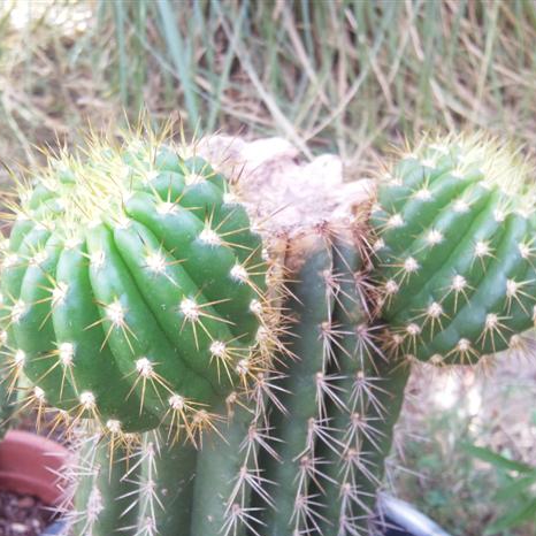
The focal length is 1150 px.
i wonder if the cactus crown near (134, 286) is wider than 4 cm yes
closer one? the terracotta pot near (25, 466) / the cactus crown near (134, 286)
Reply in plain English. The cactus crown sits closer.
